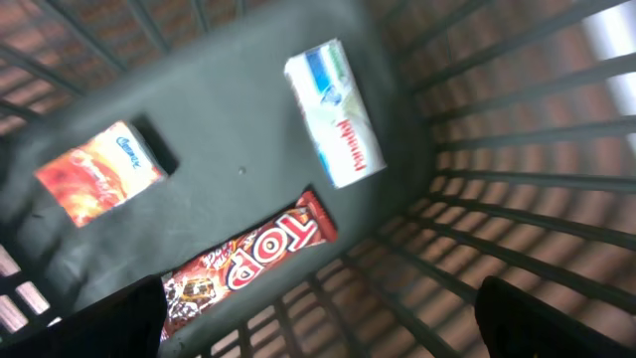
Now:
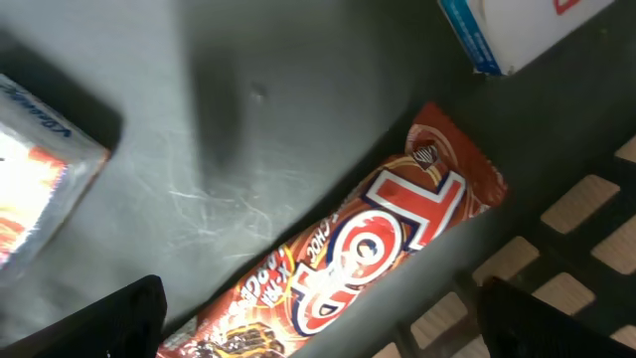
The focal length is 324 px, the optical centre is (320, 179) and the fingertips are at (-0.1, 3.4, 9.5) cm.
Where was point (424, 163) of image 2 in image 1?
[302, 212]
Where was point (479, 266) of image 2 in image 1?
[319, 270]
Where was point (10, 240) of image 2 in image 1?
[118, 200]
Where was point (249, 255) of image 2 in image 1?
[212, 244]
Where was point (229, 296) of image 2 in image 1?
[196, 261]
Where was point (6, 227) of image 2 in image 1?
[121, 194]
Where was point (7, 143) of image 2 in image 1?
[144, 161]
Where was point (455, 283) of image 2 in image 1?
[307, 278]
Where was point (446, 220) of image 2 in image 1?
[306, 240]
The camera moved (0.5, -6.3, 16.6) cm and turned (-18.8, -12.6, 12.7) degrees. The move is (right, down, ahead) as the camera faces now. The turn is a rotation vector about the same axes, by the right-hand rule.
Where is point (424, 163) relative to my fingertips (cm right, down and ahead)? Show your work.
Same point in image 1: (302, 212)
Lens distortion: small
Corrected for the turn = (302, 212) rotated by (18.8, 12.6, -12.7) degrees = (370, 100)
Parallax in y = 100 - 163 = -63 px
Pixels from centre = 100 - 179 = -79 px
Depth = (focal length × move down - pixels from centre × move ahead) / parallax = (324 × (-6.3) - (-79) × 16.6) / (-63) = (-2041.2 - (-1311.4)) / (-63) = -729.8 / (-63) = 11.6 cm
Right of the camera = (x - centre x) × depth / focal length = (424 - 320) × 11.6 / 324 = 3.7 cm
Down from the camera = (y - centre y) × depth / focal length = (163 - 179) × 11.6 / 324 = -0.6 cm
Offset = (right, down, depth) - fingertips = (3.7, -0.6, 11.6) - (-0.1, 3.4, 9.5) = (3.8, -4.0, 2.1) cm
Between the fingers? no
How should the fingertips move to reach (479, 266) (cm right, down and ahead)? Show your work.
Same point in image 1: (319, 270)
Lens distortion: small
Corrected for the turn = (319, 270) rotated by (18.8, 12.6, -12.7) degrees = (399, 153)
Parallax in y = 153 - 266 = -113 px
Pixels from centre = 153 - 179 = -26 px
Depth = (focal length × move down - pixels from centre × move ahead) / parallax = (324 × (-6.3) - (-26) × 16.6) / (-113) = (-2041.2 - (-431.6)) / (-113) = -1609.6 / (-113) = 14.2 cm
Right of the camera = (x - centre x) × depth / focal length = (479 - 320) × 14.2 / 324 = 7.0 cm
Down from the camera = (y - centre y) × depth / focal length = (266 - 179) × 14.2 / 324 = 3.8 cm
Offset = (right, down, depth) - fingertips = (7.0, 3.8, 14.2) - (-0.1, 3.4, 9.5) = (7.1, 0.4, 4.7) cm
Between the fingers? no
